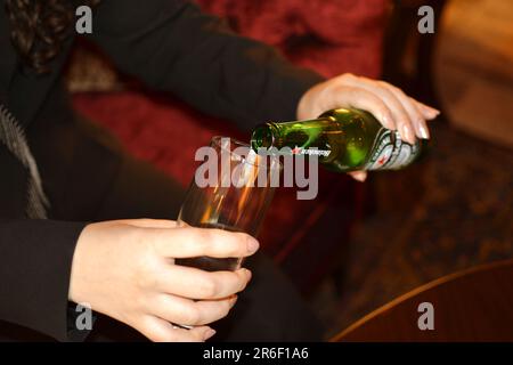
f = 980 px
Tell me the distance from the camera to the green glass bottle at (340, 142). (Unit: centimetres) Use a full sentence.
The z-distance from the camera to the green glass bottle at (340, 142) is 98.9 cm.
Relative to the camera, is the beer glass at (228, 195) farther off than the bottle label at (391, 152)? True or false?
false
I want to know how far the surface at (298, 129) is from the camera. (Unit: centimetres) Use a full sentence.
The surface at (298, 129) is at a depth of 93.5 cm.
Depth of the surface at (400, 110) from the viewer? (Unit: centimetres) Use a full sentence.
The surface at (400, 110) sits 97.6 cm from the camera.
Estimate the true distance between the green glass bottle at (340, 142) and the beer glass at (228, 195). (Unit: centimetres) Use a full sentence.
The green glass bottle at (340, 142) and the beer glass at (228, 195) are 18.6 cm apart.
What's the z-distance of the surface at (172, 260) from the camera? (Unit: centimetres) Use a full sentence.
Relative to the camera, the surface at (172, 260) sits at a depth of 79.1 cm.
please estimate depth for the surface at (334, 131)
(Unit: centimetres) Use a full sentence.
In camera coordinates, the surface at (334, 131) has a depth of 99.0 cm.
